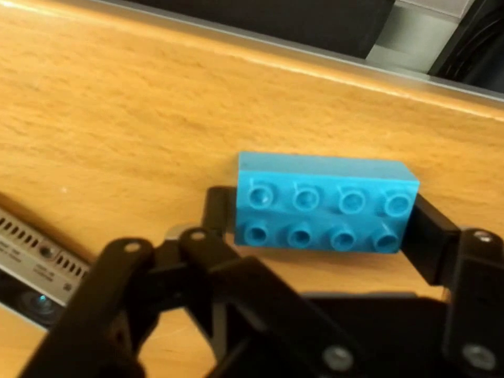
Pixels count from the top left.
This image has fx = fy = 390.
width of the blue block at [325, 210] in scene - 1.5 inches
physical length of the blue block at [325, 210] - 2.6 inches
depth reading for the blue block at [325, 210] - 5.7 inches
